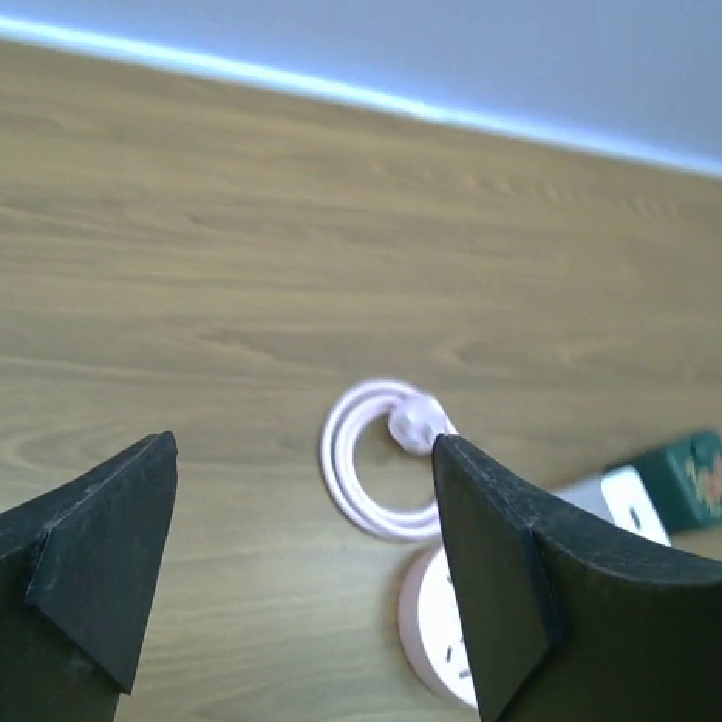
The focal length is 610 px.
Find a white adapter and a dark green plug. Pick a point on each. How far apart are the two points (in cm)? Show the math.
White adapter: at (614, 495), depth ≈ 35.5 cm
Dark green plug: at (690, 478), depth ≈ 37.2 cm
Offset across the image ≈ 5.6 cm
Depth offset = 37.2 − 35.5 = 1.7 cm
Straight-line distance = √(offset across the image² + depth offset²) = √(5.6² + 1.7²) = 5.9 cm
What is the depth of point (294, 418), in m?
0.398
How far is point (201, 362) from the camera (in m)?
0.393
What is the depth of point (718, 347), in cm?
56.1
